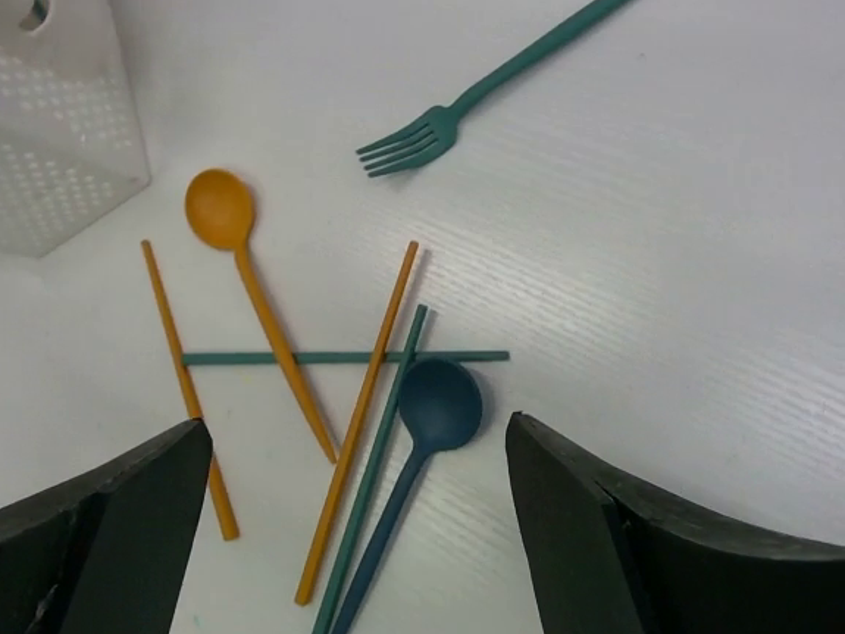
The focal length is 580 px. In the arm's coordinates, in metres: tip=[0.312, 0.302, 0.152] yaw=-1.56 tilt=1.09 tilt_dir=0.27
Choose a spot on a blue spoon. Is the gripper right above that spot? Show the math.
Blue spoon: pixel (438, 399)
Where the gripper would land: (488, 436)
Error right in the picture ≈ -0.019 m
Error up in the picture ≈ 0.016 m
Picture right, in the arm's axes = (cos(yaw), sin(yaw)) = (cos(-1.56), sin(-1.56)) = (0.011, -1.000)
Picture up, in the arm's axes = (-sin(yaw), cos(yaw)) = (1.000, 0.011)
Move = error right * picture right + error up * picture up = -0.019 * (0.011, -1.000) + 0.016 * (1.000, 0.011) = (0.016, 0.019) m
Target = tip + move = (0.312, 0.302) + (0.016, 0.019) = (0.328, 0.321) m
Distance to move = sqrt(0.016^2 + 0.019^2) = 0.025 m
Lined up (within 0.02 m)? 0.025 >= 0.02, so no
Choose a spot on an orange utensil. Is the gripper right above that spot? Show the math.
Orange utensil: pixel (337, 487)
Where the gripper would land: (488, 436)
Error right in the picture ≈ -0.074 m
Error up in the picture ≈ -0.023 m
Picture right, in the arm's axes = (cos(yaw), sin(yaw)) = (cos(-1.56), sin(-1.56)) = (0.011, -1.000)
Picture up, in the arm's axes = (-sin(yaw), cos(yaw)) = (1.000, 0.011)
Move = error right * picture right + error up * picture up = -0.074 * (0.011, -1.000) + (-0.023) * (1.000, 0.011) = (-0.024, 0.074) m
Target = tip + move = (0.312, 0.302) + (-0.024, 0.074) = (0.288, 0.376) m
Distance to move = sqrt((-0.024)^2 + 0.074^2) = 0.078 m
Lined up (within 0.02 m)? 0.078 >= 0.02, so no
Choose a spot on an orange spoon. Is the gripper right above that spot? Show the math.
Orange spoon: pixel (219, 205)
Where the gripper would land: (488, 436)
Error right in the picture ≈ -0.139 m
Error up in the picture ≈ 0.128 m
Picture right, in the arm's axes = (cos(yaw), sin(yaw)) = (cos(-1.56), sin(-1.56)) = (0.011, -1.000)
Picture up, in the arm's axes = (-sin(yaw), cos(yaw)) = (1.000, 0.011)
Move = error right * picture right + error up * picture up = -0.139 * (0.011, -1.000) + 0.128 * (1.000, 0.011) = (0.126, 0.140) m
Target = tip + move = (0.312, 0.302) + (0.126, 0.140) = (0.438, 0.442) m
Distance to move = sqrt(0.126^2 + 0.140^2) = 0.188 m
Lined up (within 0.02 m)? 0.188 >= 0.02, so no
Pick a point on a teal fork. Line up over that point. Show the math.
Teal fork: pixel (428, 137)
Where the gripper would land: (488, 436)
Error right in the picture ≈ -0.019 m
Error up in the picture ≈ 0.141 m
Picture right, in the arm's axes = (cos(yaw), sin(yaw)) = (cos(-1.56), sin(-1.56)) = (0.011, -1.000)
Picture up, in the arm's axes = (-sin(yaw), cos(yaw)) = (1.000, 0.011)
Move = error right * picture right + error up * picture up = -0.019 * (0.011, -1.000) + 0.141 * (1.000, 0.011) = (0.141, 0.021) m
Target = tip + move = (0.312, 0.302) + (0.141, 0.021) = (0.453, 0.323) m
Distance to move = sqrt(0.141^2 + 0.021^2) = 0.143 m
Lined up to begin with (within 0.02 m)? 0.143 >= 0.02, so no
